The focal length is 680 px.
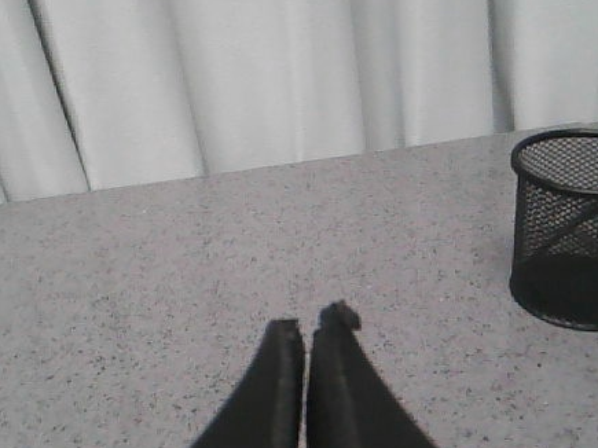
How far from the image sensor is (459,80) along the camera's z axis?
2.097 ft

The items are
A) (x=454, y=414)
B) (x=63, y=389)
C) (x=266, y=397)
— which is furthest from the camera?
(x=63, y=389)

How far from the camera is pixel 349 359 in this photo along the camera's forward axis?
0.321 feet

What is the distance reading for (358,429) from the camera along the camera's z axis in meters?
0.081

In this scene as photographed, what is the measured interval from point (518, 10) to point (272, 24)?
0.235 meters

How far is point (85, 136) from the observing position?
0.601 m

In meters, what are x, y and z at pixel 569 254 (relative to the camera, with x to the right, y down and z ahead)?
(0.154, 0.017, 0.388)

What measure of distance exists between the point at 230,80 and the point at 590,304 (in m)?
0.374

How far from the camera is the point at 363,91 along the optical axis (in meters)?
0.643

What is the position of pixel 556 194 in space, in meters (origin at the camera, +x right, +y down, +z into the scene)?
(0.142, -0.016, 0.373)

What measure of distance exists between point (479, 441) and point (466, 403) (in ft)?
0.083

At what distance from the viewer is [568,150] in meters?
0.432

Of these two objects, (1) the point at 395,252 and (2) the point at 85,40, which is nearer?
(1) the point at 395,252

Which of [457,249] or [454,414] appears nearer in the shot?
[454,414]

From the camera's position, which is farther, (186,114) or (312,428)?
(186,114)

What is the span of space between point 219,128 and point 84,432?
34.3 centimetres

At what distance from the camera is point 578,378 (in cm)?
37.7

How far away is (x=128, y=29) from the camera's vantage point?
0.560 m

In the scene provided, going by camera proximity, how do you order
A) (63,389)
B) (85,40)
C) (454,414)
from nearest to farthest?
(454,414) → (63,389) → (85,40)

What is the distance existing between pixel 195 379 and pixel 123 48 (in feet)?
0.993

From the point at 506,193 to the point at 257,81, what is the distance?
245 mm

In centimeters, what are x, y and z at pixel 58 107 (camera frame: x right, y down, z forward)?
(-20.9, -10.1, 58.9)

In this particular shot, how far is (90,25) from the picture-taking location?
552 millimetres
